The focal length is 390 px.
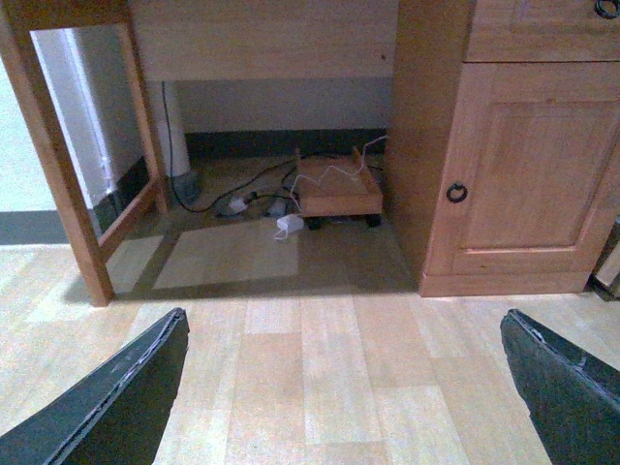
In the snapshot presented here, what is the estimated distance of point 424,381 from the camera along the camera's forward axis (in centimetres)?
73.4

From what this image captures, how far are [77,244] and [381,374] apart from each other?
2.254 ft

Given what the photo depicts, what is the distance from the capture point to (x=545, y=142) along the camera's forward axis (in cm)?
74.5

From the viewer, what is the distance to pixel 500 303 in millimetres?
917

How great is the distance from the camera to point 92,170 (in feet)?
3.470

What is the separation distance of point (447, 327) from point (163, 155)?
1011mm

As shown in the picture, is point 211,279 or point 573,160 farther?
point 211,279

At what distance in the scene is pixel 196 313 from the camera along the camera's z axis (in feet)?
2.944

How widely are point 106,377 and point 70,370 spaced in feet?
2.767

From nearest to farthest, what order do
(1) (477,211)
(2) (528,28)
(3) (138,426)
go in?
1. (3) (138,426)
2. (2) (528,28)
3. (1) (477,211)

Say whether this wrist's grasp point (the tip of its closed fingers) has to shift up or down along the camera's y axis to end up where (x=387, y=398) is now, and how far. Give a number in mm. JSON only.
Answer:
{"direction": "down", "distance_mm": 272}

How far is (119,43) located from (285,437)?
1.149 metres

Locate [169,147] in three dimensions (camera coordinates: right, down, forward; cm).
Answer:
(-47.2, -29.9, 128.4)

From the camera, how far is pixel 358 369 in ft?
2.495

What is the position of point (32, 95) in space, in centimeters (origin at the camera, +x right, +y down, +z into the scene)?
(-48.6, -24.8, 66.9)

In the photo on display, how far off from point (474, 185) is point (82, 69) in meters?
0.973

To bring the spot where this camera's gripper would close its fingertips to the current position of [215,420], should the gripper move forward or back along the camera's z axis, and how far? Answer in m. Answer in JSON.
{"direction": "forward", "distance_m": 0.566}

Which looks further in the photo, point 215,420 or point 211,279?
point 211,279

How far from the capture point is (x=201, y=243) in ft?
3.795

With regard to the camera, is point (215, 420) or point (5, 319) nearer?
point (215, 420)

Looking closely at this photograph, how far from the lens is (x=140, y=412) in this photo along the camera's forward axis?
0.255ft

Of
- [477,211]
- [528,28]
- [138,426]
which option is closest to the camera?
[138,426]

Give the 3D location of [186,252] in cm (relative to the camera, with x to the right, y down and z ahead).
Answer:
(-35.8, 4.4, 111.6)

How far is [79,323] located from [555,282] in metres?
1.115

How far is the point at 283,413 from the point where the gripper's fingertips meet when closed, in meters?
0.648

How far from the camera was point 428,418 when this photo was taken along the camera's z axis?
669mm

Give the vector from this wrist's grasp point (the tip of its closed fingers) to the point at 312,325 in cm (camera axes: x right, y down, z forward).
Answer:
(-0.3, 17.5, 76.6)
